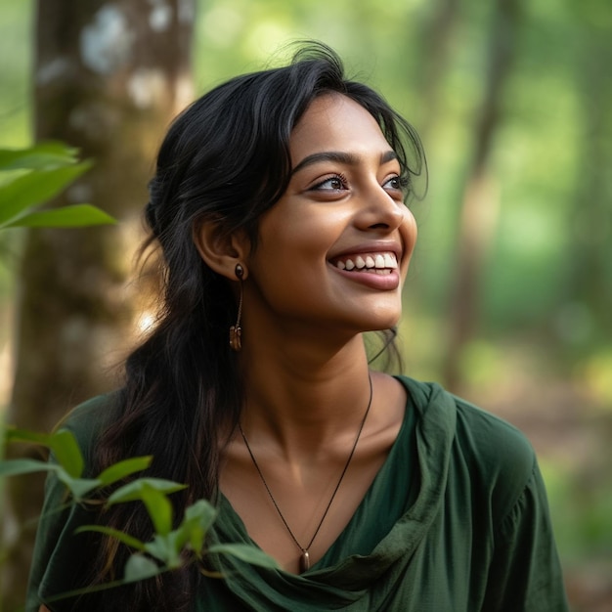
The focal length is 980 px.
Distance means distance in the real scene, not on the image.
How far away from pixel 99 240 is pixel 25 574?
102 cm

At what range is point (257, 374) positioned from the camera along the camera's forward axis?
7.93 feet

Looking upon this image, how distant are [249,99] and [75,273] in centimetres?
89

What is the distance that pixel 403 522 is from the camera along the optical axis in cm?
222

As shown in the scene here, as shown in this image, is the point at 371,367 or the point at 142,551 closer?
the point at 142,551

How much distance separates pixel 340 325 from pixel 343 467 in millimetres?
402

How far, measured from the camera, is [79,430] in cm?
241

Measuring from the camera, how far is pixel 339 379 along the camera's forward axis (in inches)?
93.1

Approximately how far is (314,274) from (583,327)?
38.5 feet

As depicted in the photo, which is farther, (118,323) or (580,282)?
(580,282)

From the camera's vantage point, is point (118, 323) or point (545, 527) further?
point (118, 323)

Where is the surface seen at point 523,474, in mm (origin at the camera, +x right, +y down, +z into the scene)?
(518, 402, 2332)

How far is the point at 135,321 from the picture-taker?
2947 mm

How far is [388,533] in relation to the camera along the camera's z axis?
7.29 feet

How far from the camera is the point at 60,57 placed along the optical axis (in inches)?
114

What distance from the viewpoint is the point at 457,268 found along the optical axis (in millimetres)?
10039

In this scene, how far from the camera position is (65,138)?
2895 mm

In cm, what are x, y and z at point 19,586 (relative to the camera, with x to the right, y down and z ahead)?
(-85, 83, 292)

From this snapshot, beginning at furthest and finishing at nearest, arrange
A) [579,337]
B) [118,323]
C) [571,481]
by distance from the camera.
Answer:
1. [579,337]
2. [571,481]
3. [118,323]

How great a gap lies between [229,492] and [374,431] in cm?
39

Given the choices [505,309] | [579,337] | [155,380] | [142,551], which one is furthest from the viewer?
[505,309]

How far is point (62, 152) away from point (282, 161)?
98 cm

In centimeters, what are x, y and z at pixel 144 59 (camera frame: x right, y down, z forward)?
(-48, -73, 291)
